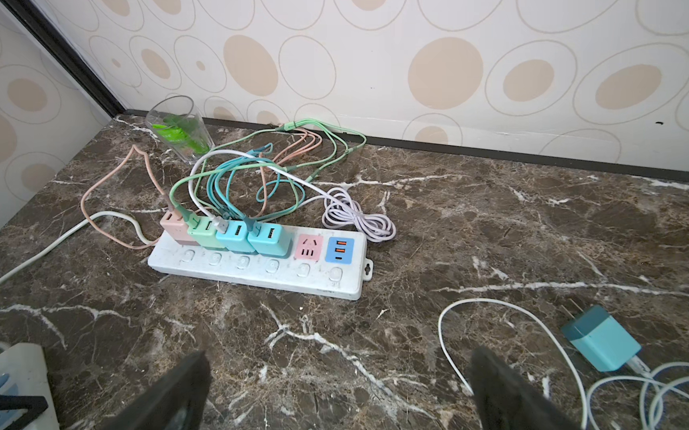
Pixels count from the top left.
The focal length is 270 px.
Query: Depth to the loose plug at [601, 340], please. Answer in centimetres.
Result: 26.9 centimetres
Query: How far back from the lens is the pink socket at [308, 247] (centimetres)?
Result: 35.2 centimetres
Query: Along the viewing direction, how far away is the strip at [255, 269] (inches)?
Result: 13.5 inches
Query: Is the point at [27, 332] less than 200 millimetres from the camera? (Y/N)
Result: N
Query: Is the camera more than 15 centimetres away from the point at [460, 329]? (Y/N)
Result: Y
